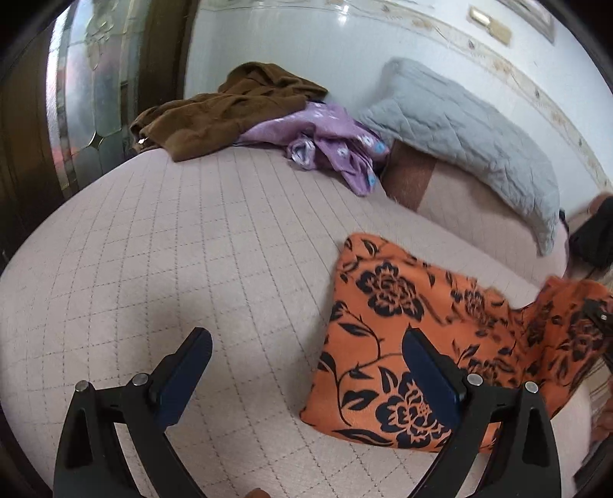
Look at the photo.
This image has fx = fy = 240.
Question: Depth to the surface at [472, 269], please. Give it in millimeters. Return JSON.
Answer: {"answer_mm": 395}

Question: i need the depth for the purple garment seen at [330, 146]
Give it in millimeters. Return JSON.
Answer: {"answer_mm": 403}

Question: is the grey pillow seen at [467, 134] closer than 600 mm to the camera
Return JSON.
Answer: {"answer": true}

Question: What depth would a depth sensor at the camera report for the brown garment seen at [230, 107] (millimeters)? Return JSON.
Answer: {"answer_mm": 422}

Question: ok so the orange floral cloth seen at [373, 348] and the bed seen at [192, 245], which one is further away from the camera in this shot
Return JSON.
Answer: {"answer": "bed"}

Question: What distance is the surface at [181, 132] from the camera at (millimeters)? Return JSON.
Answer: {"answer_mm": 387}

Question: Check whether the surface at [367, 141] lies at a greater depth than the surface at [286, 431]. Return JSON.
Answer: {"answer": true}

